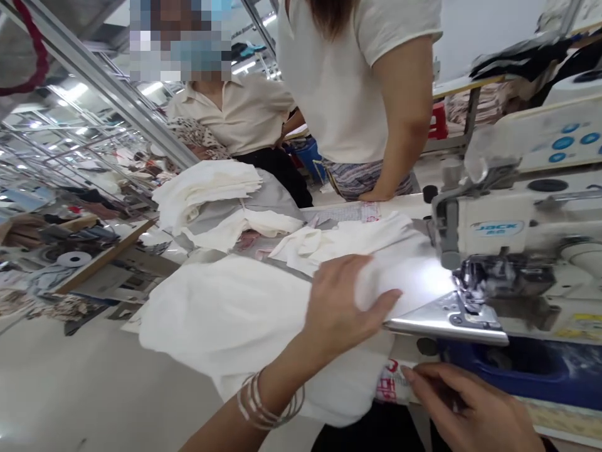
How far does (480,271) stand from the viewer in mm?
177

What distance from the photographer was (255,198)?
0.554m

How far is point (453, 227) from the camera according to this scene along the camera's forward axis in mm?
157

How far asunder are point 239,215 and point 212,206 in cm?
6.9

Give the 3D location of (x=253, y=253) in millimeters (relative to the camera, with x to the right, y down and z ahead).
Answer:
(-135, 105, 581)

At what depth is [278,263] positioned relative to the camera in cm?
51.4

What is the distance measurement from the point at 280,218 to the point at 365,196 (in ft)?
0.877

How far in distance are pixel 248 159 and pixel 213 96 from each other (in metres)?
0.304

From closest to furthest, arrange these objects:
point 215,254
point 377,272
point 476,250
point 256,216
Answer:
point 476,250 → point 377,272 → point 256,216 → point 215,254

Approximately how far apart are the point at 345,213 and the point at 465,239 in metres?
0.413

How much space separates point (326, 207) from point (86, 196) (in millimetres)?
1203

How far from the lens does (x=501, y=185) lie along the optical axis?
145 millimetres

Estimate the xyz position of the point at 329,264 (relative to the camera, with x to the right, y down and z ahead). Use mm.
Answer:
(36, 62, 238)

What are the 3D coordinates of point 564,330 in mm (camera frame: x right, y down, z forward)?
(270, 142, 178)

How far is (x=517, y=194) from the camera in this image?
129mm

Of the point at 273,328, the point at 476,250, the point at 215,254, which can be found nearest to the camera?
the point at 476,250

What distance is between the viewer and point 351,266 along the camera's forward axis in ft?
0.723

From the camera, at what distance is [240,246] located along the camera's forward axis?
24.93 inches

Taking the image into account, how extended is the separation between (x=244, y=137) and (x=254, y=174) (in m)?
0.430

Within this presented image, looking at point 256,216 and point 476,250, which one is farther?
point 256,216

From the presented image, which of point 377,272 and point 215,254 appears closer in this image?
point 377,272

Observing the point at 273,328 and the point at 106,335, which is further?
the point at 106,335

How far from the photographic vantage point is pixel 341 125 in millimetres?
480
